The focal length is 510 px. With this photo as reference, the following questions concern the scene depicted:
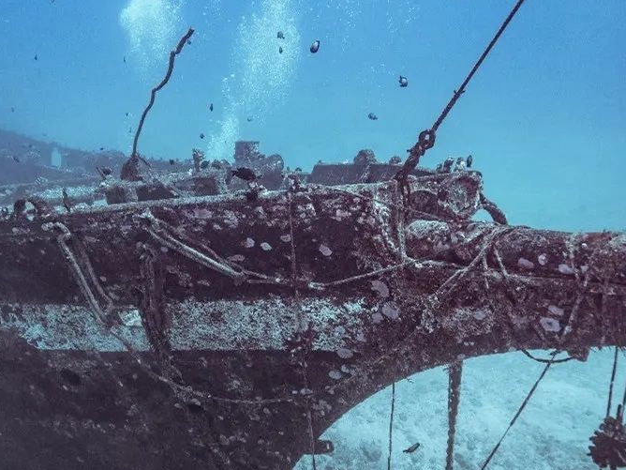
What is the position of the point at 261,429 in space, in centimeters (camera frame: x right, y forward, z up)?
(-41, 387, -152)

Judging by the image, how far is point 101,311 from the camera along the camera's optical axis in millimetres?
3634

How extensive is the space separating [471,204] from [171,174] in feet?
16.0

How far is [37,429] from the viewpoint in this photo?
15.4 feet

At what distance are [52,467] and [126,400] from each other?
5.59 ft

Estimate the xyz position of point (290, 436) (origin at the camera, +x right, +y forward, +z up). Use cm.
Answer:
(-19, 383, -155)

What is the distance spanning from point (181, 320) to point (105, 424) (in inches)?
62.1

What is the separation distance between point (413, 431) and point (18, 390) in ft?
23.0

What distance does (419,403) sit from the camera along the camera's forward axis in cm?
1030

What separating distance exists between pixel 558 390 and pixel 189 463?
31.1 feet

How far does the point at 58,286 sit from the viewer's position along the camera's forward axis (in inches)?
149

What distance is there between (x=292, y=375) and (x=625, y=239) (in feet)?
7.03

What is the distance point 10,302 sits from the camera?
403 cm

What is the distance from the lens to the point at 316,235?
3228 millimetres

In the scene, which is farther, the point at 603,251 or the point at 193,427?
the point at 193,427

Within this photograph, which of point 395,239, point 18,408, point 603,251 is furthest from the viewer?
point 18,408

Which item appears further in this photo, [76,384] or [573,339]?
[76,384]

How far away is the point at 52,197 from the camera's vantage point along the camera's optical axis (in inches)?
268

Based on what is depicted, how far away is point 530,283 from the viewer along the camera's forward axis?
2869 millimetres

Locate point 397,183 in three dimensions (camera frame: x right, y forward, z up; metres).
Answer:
(0.49, 3.24, 0.30)

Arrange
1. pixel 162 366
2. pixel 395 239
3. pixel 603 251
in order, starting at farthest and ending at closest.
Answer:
1. pixel 162 366
2. pixel 395 239
3. pixel 603 251

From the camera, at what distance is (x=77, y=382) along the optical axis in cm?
419

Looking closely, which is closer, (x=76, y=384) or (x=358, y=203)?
(x=358, y=203)
